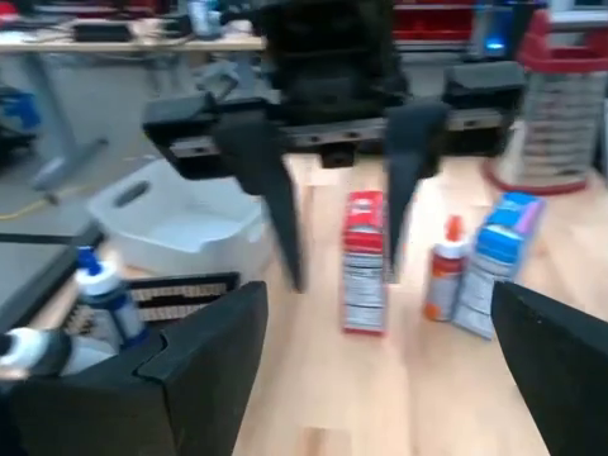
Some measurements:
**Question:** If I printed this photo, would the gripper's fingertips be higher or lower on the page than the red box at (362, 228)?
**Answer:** In the photo, the gripper's fingertips appear lower than the red box at (362, 228).

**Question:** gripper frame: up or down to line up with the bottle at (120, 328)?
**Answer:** The gripper should go down.

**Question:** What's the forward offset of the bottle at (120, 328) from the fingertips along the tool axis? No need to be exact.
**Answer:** 21cm or so.

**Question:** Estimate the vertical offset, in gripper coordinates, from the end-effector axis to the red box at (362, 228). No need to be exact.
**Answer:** You'd move 6cm down.

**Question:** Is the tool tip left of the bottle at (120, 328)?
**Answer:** Nope.

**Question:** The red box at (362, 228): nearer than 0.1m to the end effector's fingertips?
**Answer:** Nope.

